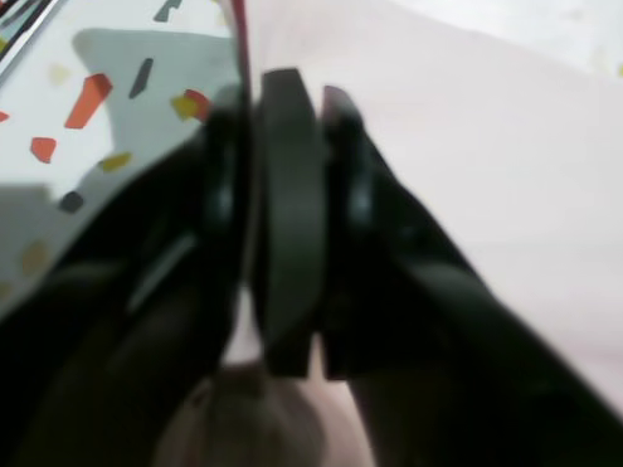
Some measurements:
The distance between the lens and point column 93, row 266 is 0.08 metres.
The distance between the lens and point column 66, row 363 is 0.06 metres.
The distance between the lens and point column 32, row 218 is 0.20 metres.
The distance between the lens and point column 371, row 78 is 0.20 metres.
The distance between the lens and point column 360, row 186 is 0.09 metres.
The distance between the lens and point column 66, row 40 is 0.22 metres.
